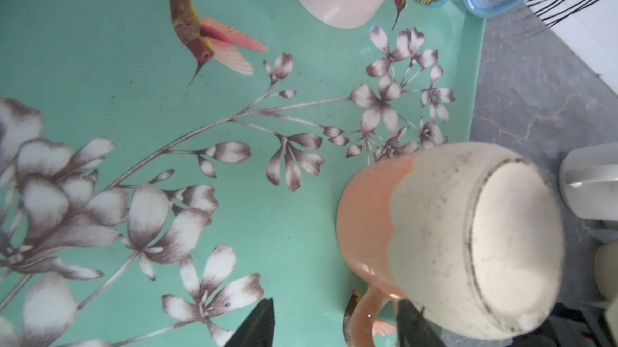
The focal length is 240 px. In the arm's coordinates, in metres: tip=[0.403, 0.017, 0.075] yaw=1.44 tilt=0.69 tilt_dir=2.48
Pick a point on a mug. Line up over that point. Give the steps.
Mug: at (457, 238)
Spot straight below the gripper: (294, 270)
Gap right in the image ≈ 0.039 m
Gap up in the image ≈ 0.027 m
Image right, in the arm's axes = (cos(yaw), sin(yaw)) = (cos(1.44), sin(1.44)) = (0.130, 0.991)
Image up, in the arm's axes = (-sin(yaw), cos(yaw)) = (-0.991, 0.130)
Move = gap right · image right + gap up · image up = 0.039 · (0.130, 0.991) + 0.027 · (-0.991, 0.130) = (-0.022, 0.042) m
Goal = tip + move = (0.403, 0.017) + (-0.022, 0.042) = (0.381, 0.059) m
Distance to move = √((-0.022)² + 0.042²) = 0.047 m
Lined up already (within 0.02 m)? 0.047 ≥ 0.02, so no
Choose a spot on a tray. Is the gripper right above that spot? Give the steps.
Tray: at (109, 69)
Spot straight below the gripper: (294, 270)
Gap right in the image ≈ -0.102 m
Gap up in the image ≈ 0.107 m
Image right, in the arm's axes = (cos(yaw), sin(yaw)) = (cos(1.44), sin(1.44)) = (0.130, 0.991)
Image up, in the arm's axes = (-sin(yaw), cos(yaw)) = (-0.991, 0.130)
Move = gap right · image right + gap up · image up = -0.102 · (0.130, 0.991) + 0.107 · (-0.991, 0.130) = (-0.119, -0.087) m
Goal = tip + move = (0.403, 0.017) + (-0.119, -0.087) = (0.284, -0.070) m
Distance to move = √((-0.119)² + (-0.087)²) = 0.147 m
Lined up (within 0.02 m)? 0.147 ≥ 0.02, so no
